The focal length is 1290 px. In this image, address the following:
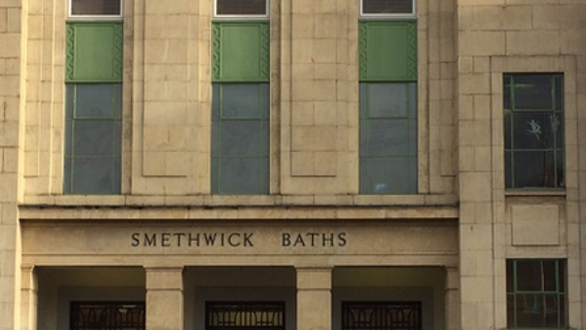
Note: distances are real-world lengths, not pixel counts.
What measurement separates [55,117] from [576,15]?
34.1 ft

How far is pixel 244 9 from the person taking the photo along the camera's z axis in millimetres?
26131

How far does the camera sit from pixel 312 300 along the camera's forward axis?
25.0 m

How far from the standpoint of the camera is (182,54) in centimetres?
2550

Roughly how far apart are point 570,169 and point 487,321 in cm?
334

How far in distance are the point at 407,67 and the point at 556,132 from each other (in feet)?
10.5

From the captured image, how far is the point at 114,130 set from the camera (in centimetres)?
2559

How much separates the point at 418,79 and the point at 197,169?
474 centimetres

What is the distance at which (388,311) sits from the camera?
27.9 metres

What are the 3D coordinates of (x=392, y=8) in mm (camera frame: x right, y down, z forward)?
(2006, -3155, 26038)

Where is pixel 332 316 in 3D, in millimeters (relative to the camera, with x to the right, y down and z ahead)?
(834, 3214, 27448)

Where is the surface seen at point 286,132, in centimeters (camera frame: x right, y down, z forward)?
(-13, -63, 2536)

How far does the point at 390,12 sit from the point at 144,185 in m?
6.01

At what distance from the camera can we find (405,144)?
25.6 m

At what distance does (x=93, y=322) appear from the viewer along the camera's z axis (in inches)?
1097

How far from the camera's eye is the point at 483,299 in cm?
2454

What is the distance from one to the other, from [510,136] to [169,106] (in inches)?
263

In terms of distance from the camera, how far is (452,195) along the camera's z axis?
2517 cm
